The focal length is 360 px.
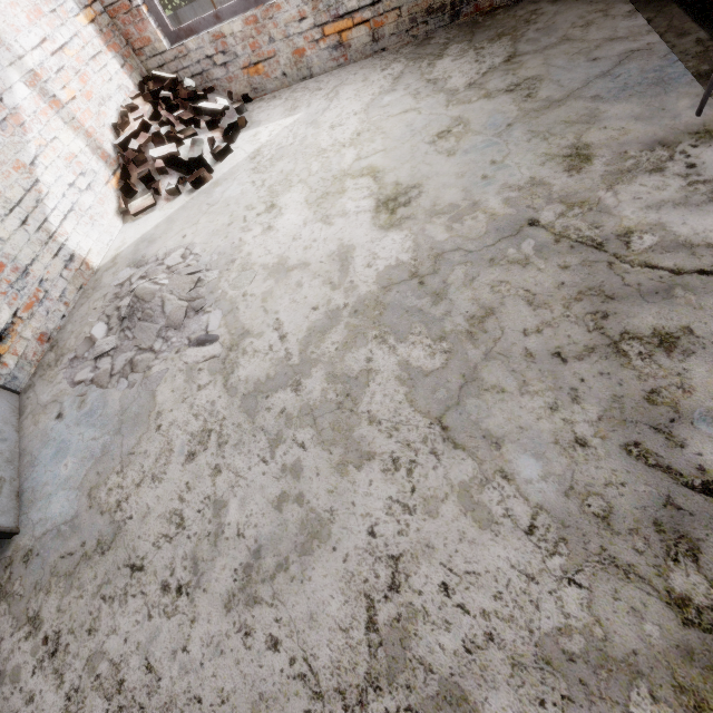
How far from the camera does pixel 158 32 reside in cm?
384

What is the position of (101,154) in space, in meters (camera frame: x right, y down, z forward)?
(-2.51, -2.00, 3.52)

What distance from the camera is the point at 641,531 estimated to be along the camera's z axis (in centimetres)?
118

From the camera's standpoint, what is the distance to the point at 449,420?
1.57m

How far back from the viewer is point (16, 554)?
1.95 m

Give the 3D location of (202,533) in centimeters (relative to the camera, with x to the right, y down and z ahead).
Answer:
(-72, 82, 167)

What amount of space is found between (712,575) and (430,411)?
100cm

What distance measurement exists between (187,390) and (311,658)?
59.7 inches

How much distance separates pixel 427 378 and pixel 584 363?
660mm

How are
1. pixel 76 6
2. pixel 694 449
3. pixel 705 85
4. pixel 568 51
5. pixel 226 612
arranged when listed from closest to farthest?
pixel 694 449
pixel 226 612
pixel 705 85
pixel 568 51
pixel 76 6

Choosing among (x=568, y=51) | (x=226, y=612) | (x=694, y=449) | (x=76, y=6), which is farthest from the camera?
(x=76, y=6)

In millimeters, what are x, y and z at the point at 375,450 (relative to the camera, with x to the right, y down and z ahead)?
(88, 423, 1603)

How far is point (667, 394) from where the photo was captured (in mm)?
1353

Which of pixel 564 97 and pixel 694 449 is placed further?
pixel 564 97

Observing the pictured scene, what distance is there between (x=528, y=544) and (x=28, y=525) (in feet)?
8.53

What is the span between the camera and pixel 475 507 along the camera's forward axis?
1365 mm

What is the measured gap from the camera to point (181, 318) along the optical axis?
8.13 feet

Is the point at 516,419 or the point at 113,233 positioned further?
the point at 113,233

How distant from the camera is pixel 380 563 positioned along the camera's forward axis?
53.9 inches

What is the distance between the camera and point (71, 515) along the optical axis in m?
1.96

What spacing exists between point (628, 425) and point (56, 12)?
5.37 meters

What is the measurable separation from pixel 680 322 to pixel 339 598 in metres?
1.76

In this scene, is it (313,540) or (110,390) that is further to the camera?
(110,390)
